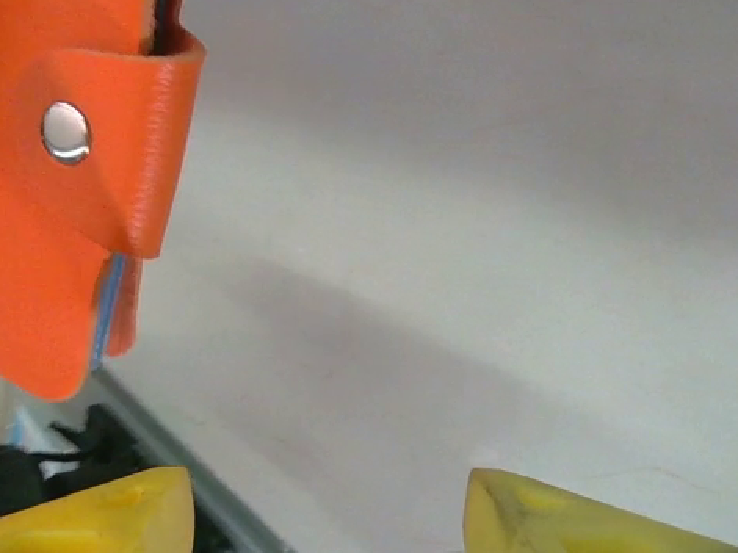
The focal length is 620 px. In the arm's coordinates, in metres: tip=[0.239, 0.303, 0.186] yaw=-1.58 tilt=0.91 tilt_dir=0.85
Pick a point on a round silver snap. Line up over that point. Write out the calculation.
Round silver snap: pixel (65, 130)
Where the gripper would land: (669, 400)
Gap right in the picture ≈ -0.033 m
Gap up in the picture ≈ 0.058 m
Picture right, in the arm's axes = (cos(yaw), sin(yaw)) = (cos(-1.58), sin(-1.58)) = (-0.009, -1.000)
Picture up, in the arm's axes = (-sin(yaw), cos(yaw)) = (1.000, -0.009)
Move = gap right · picture right + gap up · picture up = -0.033 · (-0.009, -1.000) + 0.058 · (1.000, -0.009) = (0.058, 0.032) m
Goal = tip + move = (0.239, 0.303) + (0.058, 0.032) = (0.297, 0.335) m
Distance to move = √(0.058² + 0.032²) = 0.066 m
Lined up before moving (within 0.02 m)? 0.066 ≥ 0.02, so no
